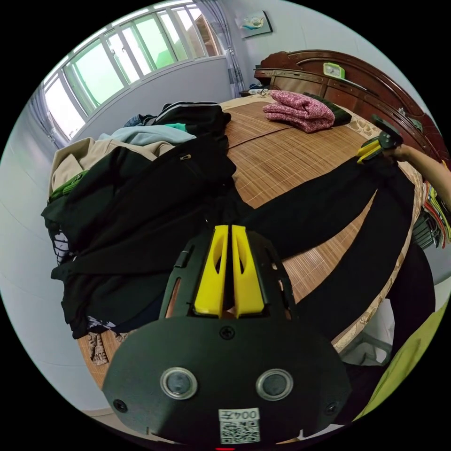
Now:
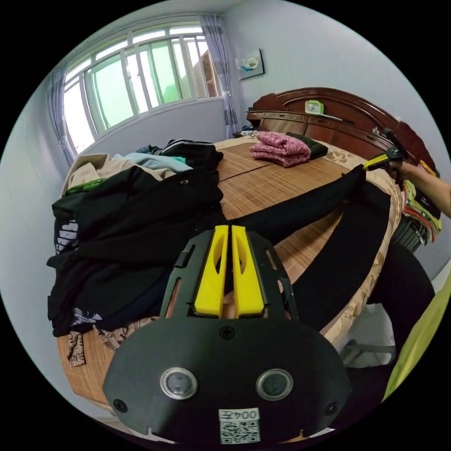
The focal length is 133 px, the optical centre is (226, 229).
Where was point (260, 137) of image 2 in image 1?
[276, 96]
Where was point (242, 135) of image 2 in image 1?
[250, 93]
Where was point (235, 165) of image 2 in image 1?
[247, 127]
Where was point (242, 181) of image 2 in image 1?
[257, 147]
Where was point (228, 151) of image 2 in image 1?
[236, 111]
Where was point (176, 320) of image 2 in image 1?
on the gripper
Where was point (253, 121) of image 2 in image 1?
[263, 79]
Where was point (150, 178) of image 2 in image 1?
[140, 159]
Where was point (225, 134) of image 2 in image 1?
[231, 93]
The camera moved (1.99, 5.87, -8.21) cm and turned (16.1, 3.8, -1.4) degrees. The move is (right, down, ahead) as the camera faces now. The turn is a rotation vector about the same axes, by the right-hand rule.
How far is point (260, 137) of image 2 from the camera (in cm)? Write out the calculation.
Match in image 1: (276, 96)
Lens distortion: too large to triangulate
Depth ≈ 71.8 cm
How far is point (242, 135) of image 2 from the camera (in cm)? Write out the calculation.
Match in image 1: (250, 93)
Lens distortion: too large to triangulate
Depth ≈ 149.0 cm
